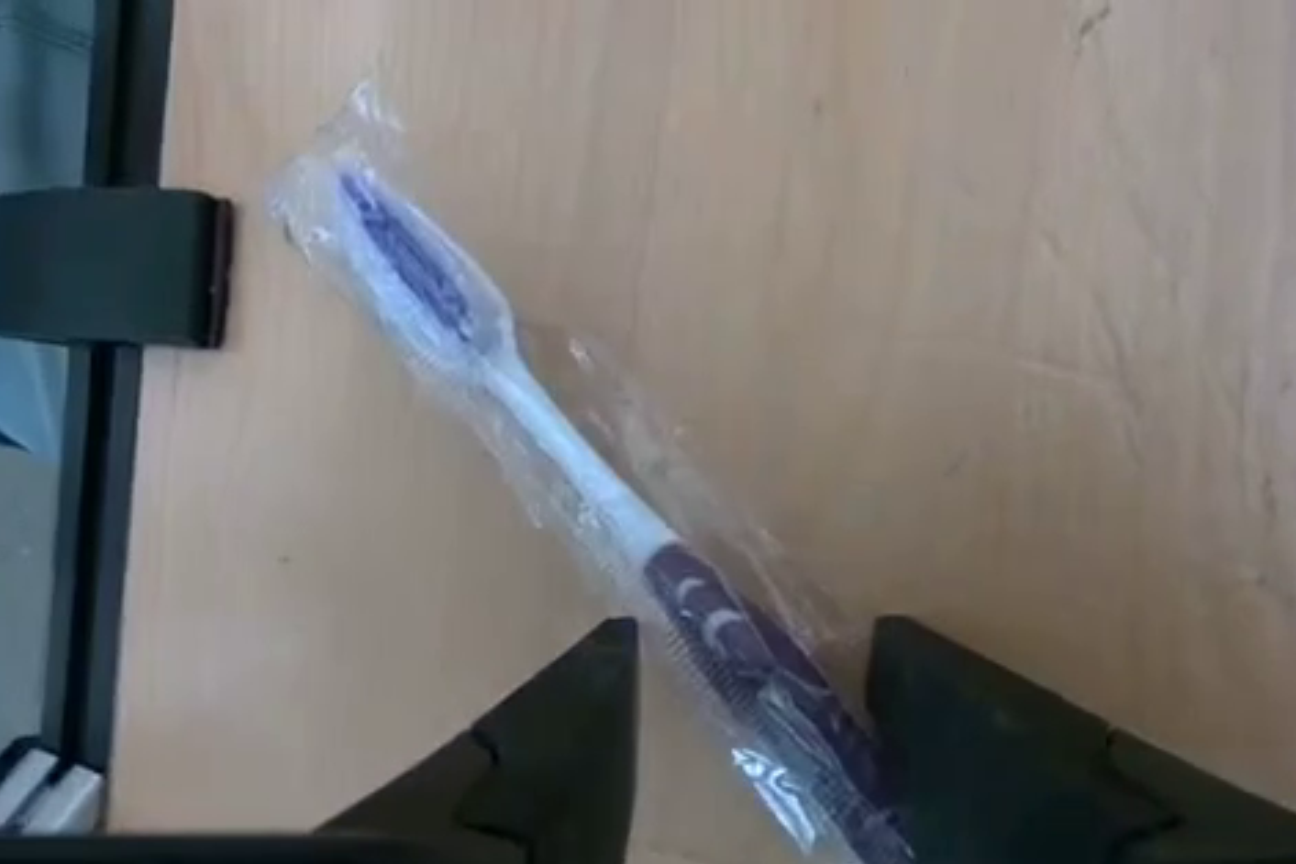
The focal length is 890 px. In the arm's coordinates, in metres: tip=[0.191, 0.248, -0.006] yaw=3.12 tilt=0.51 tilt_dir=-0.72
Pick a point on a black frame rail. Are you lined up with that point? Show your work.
Black frame rail: pixel (97, 524)
Where the gripper would land: (755, 651)
Error right in the picture ≈ -0.099 m
Error up in the picture ≈ 0.013 m
Picture right, in the arm's axes = (cos(yaw), sin(yaw)) = (cos(3.12), sin(3.12)) = (-1.000, 0.022)
Picture up, in the arm's axes = (-sin(yaw), cos(yaw)) = (-0.022, -1.000)
Move = error right × picture right + error up × picture up = -0.099 × (-1.000, 0.022) + 0.013 × (-0.022, -1.000) = (0.099, -0.015) m
New position = tip + move = (0.191, 0.248) + (0.099, -0.015) = (0.290, 0.233) m
Distance to move = √(0.099² + (-0.015)²) = 0.100 m
Lined up (within 0.02 m)? 0.100 ≥ 0.02, so no
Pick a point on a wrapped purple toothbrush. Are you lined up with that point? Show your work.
Wrapped purple toothbrush: pixel (570, 471)
Where the gripper would land: (755, 651)
Error right in the picture ≈ -0.018 m
Error up in the picture ≈ 0.022 m
Picture right, in the arm's axes = (cos(yaw), sin(yaw)) = (cos(3.12), sin(3.12)) = (-1.000, 0.022)
Picture up, in the arm's axes = (-sin(yaw), cos(yaw)) = (-0.022, -1.000)
Move = error right × picture right + error up × picture up = -0.018 × (-1.000, 0.022) + 0.022 × (-0.022, -1.000) = (0.018, -0.022) m
New position = tip + move = (0.191, 0.248) + (0.018, -0.022) = (0.209, 0.226) m
Distance to move = √(0.018² + (-0.022)²) = 0.028 m
Lined up (within 0.02 m)? 0.028 ≥ 0.02, so no
